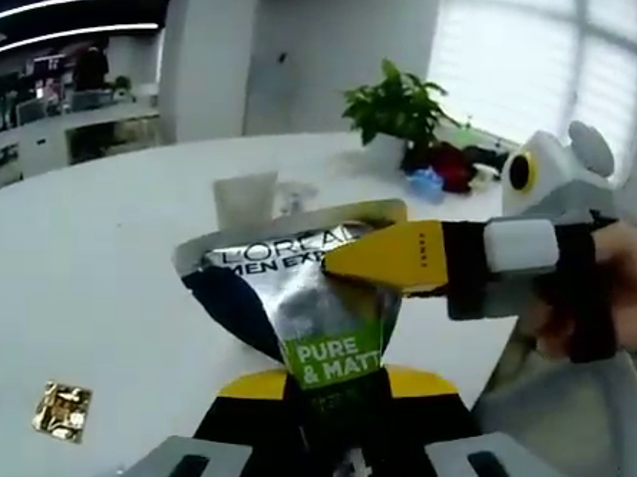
Q1. Which has the lower depth value, the spot at (82, 248) or the translucent cup at (246, 195)?
A1. the translucent cup at (246, 195)

Q2. Which has the lower depth value, the potted plant at (399, 111) or the spot at (514, 35)?
A2. the potted plant at (399, 111)

Q3. Which has the lower depth value, the spot at (159, 201) or the spot at (296, 178)?
A3. the spot at (159, 201)

Q4. Which has the lower depth value, the spot at (138, 418) or the spot at (269, 245)?
A4. the spot at (269, 245)

Q5. Give me the range from the camera to the spot at (108, 301). Roughly is fine.
A5. about 323 mm

Q6. Estimate the distance that separates the potted plant at (399, 111) and the translucent cup at (246, 195). Roughly is fine.
A6. about 845 mm

